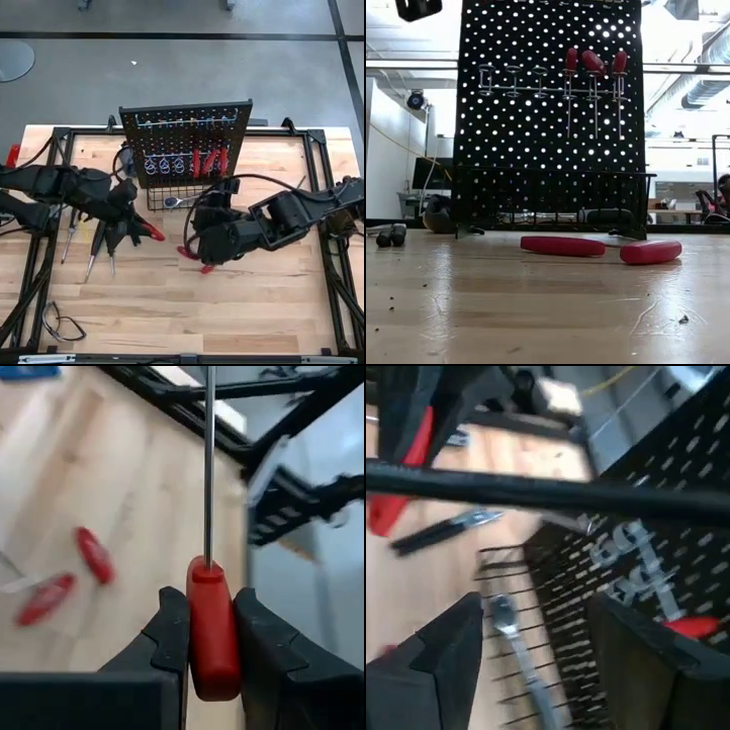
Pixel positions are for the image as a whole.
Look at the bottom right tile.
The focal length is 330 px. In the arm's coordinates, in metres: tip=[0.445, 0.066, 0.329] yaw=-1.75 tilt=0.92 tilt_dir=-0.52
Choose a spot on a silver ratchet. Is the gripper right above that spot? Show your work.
Silver ratchet: pixel (515, 635)
Where the gripper would land: (403, 685)
Gap right in the picture ≈ 0.132 m
Gap up in the picture ≈ 0.067 m
Picture right, in the arm's axes = (cos(yaw), sin(yaw)) = (cos(-1.75), sin(-1.75)) = (-0.178, -0.984)
Picture up, in the arm's axes = (-sin(yaw), cos(yaw)) = (0.984, -0.178)
Move = gap right · picture right + gap up · picture up = 0.132 · (-0.178, -0.984) + 0.067 · (0.984, -0.178) = (0.042, -0.142) m
Goal = tip + move = (0.445, 0.066) + (0.042, -0.142) = (0.487, -0.076) m
Length of the move = √(0.042² + (-0.142)²) = 0.148 m
Lined up (within 0.02 m)? 0.148 ≥ 0.02, so no
